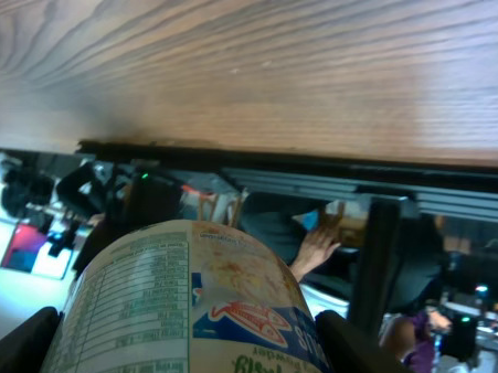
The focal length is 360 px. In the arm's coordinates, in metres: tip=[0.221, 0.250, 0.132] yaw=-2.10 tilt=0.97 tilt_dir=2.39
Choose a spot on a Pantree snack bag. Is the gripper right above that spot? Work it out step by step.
Pantree snack bag: pixel (187, 324)
Going straight down, the gripper lands at: (223, 245)
Gap right in the picture ≈ -0.003 m
Gap up in the picture ≈ 0.024 m, ignoring height (the point only appears below the landing spot because of the viewpoint)
Picture right, in the arm's axes = (cos(yaw), sin(yaw)) = (cos(-2.10), sin(-2.10)) = (-0.505, -0.863)
Picture up, in the arm's axes = (-sin(yaw), cos(yaw)) = (0.863, -0.505)
Move = gap right · picture right + gap up · picture up = -0.003 · (-0.505, -0.863) + 0.024 · (0.863, -0.505) = (0.022, -0.010) m
New position = tip + move = (0.221, 0.250) + (0.022, -0.010) = (0.243, 0.240) m
Distance to move = √(0.022² + (-0.010)²) = 0.024 m
Lined up (within 0.02 m)? 0.024 ≥ 0.02, so no
